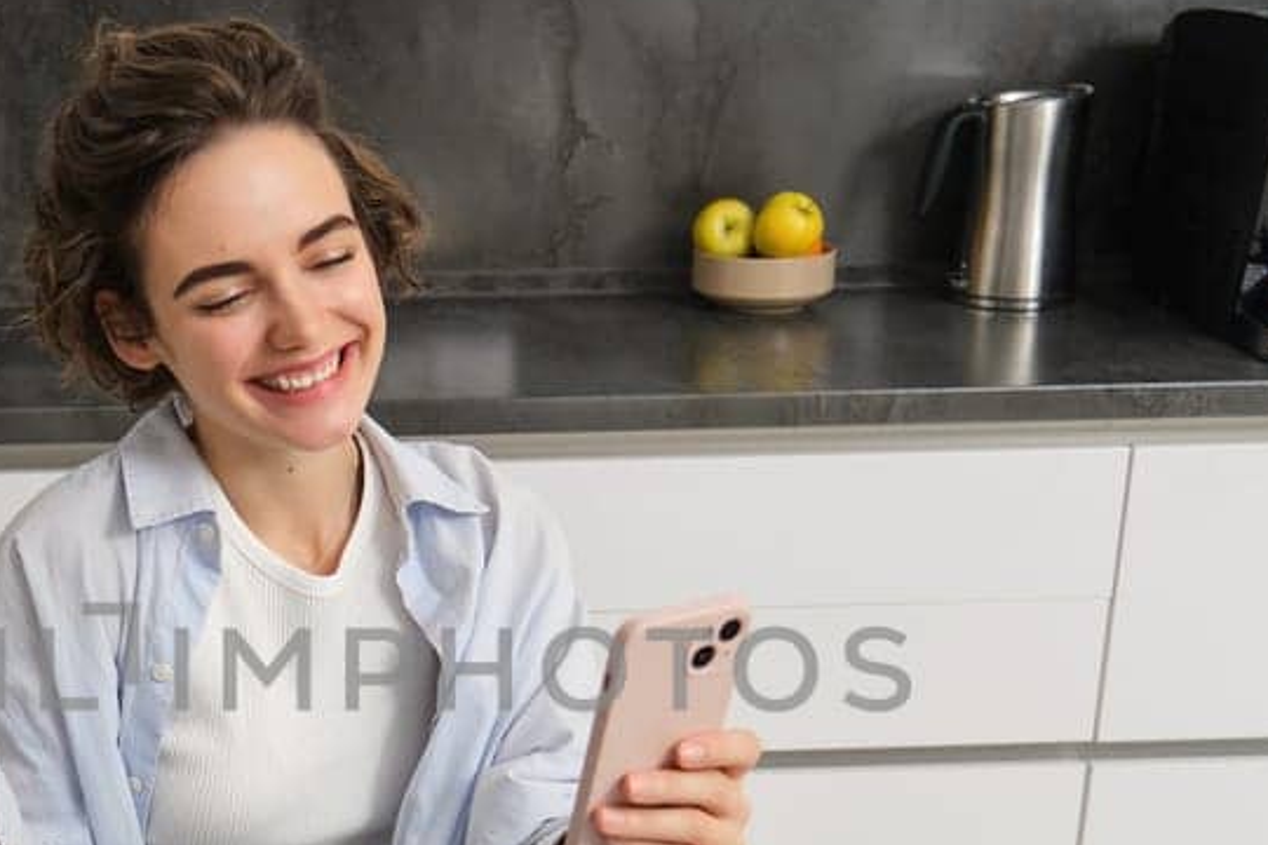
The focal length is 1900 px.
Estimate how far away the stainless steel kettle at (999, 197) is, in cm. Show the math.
Edges: (1006, 89), (1006, 311)
True span ≈ 23.4 cm
Span in pixels = 311 - 89 = 222 px
Depth = focal length × true span / span in pixels = 1900 × 23.4 / 222 = 200.3 cm
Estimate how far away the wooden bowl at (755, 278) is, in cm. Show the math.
Edges: (689, 284), (838, 280)
True span ≈ 15.9 cm
Span in pixels = √((838 - 689)² + (284 - 280)²) = 149 px
Depth = focal length × true span / span in pixels = 1900 × 15.9 / 149 = 202.8 cm
